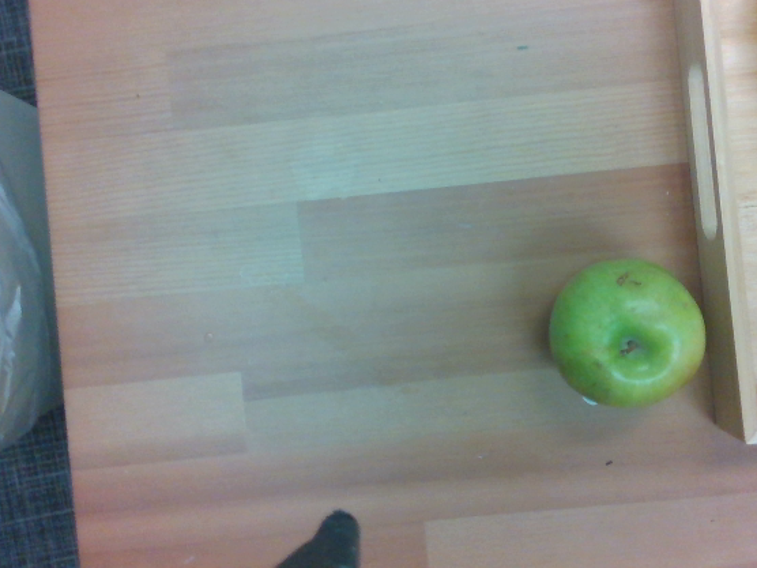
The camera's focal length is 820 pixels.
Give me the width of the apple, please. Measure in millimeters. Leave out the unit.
69
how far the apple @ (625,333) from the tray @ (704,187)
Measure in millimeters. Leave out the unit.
99
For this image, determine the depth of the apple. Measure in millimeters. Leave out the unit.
372
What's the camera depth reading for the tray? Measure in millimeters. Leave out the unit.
420
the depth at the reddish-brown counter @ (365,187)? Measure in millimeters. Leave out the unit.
439
